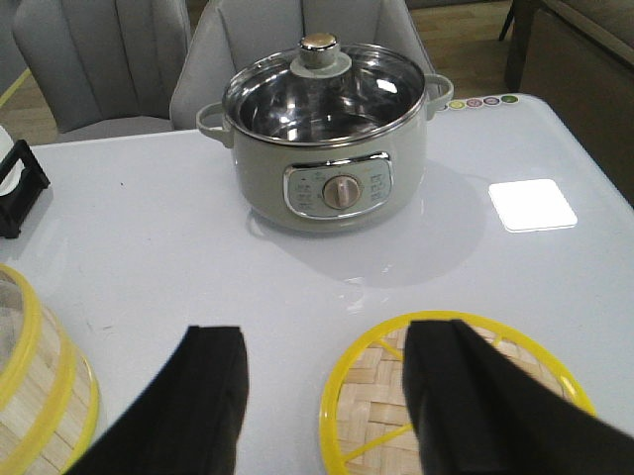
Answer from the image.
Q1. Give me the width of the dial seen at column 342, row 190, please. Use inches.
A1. Approximately 1.6 inches.

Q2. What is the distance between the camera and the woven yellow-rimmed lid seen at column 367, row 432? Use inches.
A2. It's roughly 15.3 inches from the lens.

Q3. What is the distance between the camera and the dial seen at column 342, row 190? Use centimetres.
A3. The camera is 51.6 centimetres from the dial seen at column 342, row 190.

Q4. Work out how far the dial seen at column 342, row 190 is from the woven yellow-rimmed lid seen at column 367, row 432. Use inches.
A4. roughly 9.4 inches

